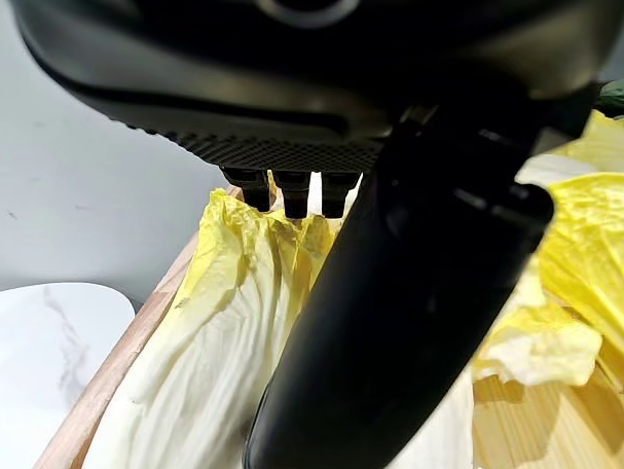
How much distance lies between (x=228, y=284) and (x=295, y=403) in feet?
0.276

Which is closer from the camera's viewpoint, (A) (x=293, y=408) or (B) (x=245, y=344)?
(A) (x=293, y=408)

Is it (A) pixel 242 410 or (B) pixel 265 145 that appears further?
(A) pixel 242 410

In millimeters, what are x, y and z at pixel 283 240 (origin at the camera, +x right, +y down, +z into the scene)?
(-14, 3, 156)

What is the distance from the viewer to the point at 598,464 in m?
0.125

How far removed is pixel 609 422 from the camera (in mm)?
136

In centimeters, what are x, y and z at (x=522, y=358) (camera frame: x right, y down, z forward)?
(9.1, 5.4, 13.0)

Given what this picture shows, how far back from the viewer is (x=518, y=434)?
140 millimetres

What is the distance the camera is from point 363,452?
0.215 feet

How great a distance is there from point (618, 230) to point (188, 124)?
0.603 ft

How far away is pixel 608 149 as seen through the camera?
231 mm

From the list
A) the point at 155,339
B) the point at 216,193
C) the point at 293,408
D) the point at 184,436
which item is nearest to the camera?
the point at 293,408

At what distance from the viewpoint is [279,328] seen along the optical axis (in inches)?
5.14

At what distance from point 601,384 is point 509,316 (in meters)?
0.071

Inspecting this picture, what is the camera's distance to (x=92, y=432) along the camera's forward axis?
112 mm

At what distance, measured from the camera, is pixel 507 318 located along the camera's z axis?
0.139 metres

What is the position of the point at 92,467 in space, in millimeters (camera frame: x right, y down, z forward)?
(-71, 75, 99)

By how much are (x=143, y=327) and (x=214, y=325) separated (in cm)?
5.2

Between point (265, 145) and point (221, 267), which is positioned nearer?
point (265, 145)

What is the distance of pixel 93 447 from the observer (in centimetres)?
10.5

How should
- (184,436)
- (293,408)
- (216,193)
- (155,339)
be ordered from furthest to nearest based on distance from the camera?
(216,193), (155,339), (184,436), (293,408)

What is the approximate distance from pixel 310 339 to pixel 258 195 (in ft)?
0.331

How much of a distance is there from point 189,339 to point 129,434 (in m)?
0.035
